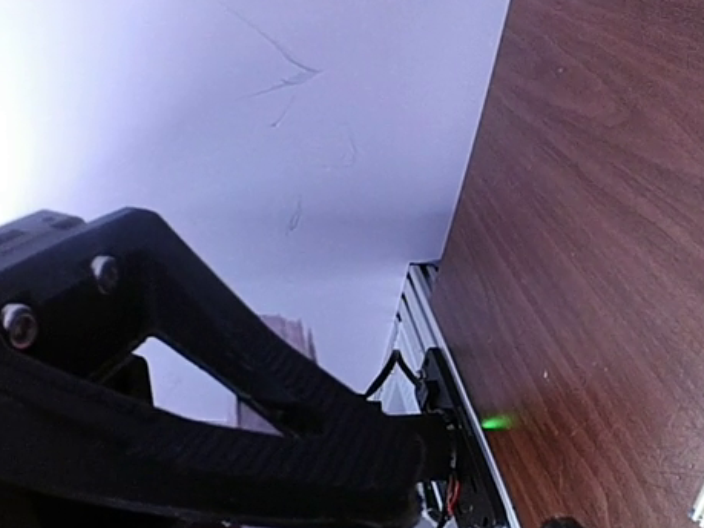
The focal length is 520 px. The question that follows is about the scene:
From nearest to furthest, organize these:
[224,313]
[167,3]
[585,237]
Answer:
[224,313], [585,237], [167,3]

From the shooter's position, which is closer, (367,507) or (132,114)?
(367,507)

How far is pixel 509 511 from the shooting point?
1.142ft

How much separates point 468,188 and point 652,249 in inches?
9.29

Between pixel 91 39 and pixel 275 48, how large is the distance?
0.169 m

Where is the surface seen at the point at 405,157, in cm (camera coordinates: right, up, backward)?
(5.3, 10.5, -50.5)

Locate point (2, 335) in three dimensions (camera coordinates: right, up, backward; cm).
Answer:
(-5.2, -1.0, -6.4)

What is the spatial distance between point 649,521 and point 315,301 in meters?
0.450

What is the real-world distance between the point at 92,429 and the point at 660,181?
25.8 centimetres

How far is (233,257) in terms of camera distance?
1.830ft

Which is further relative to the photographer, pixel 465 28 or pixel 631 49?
pixel 465 28

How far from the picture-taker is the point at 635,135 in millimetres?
242

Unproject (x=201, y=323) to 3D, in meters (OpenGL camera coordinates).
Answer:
(-0.027, -0.010, -0.090)

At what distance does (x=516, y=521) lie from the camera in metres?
0.337

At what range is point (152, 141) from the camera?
0.466 metres

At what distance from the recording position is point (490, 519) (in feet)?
1.171

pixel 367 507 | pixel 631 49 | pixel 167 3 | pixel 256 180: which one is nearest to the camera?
pixel 367 507

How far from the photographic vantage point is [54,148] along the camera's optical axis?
0.451 metres

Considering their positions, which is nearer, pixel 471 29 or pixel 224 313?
pixel 224 313

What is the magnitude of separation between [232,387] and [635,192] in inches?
9.47

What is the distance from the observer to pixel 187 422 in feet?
0.214

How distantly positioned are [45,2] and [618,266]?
1.610ft

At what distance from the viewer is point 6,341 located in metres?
0.064
